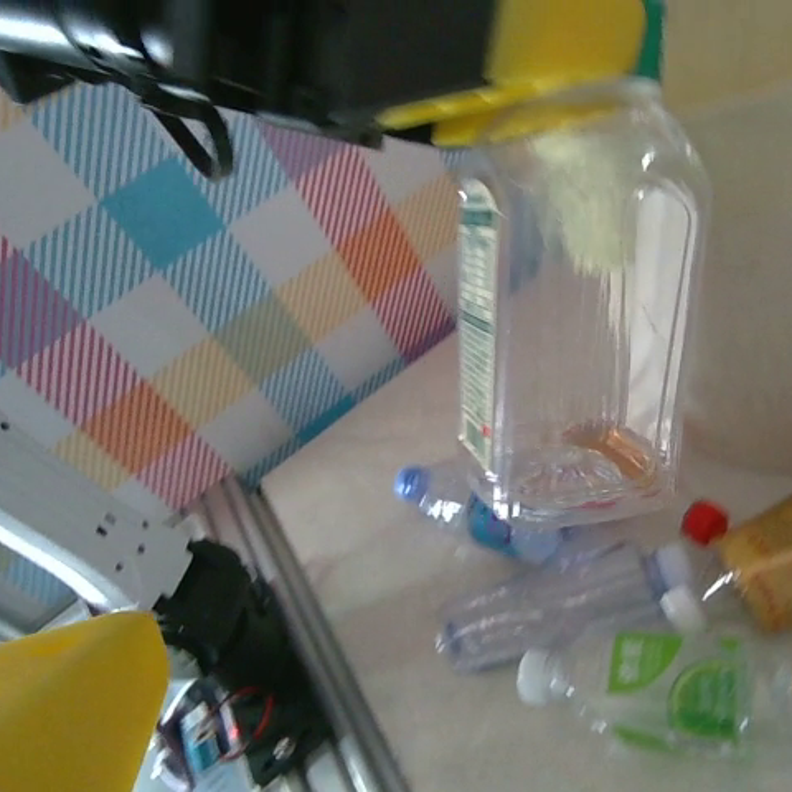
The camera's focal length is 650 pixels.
The Euclidean distance from the gripper fingertips to the bottle seen at (650, 688) is 12.5 inches.
Counting only the direction the gripper points, the green label seen at (477, 231) is ahead of the jaw tips by 3.8 inches.
Pointing the fingers straight at the green label seen at (477, 231) calls for a shift of 0.1 inches to the left and 1.5 inches up.
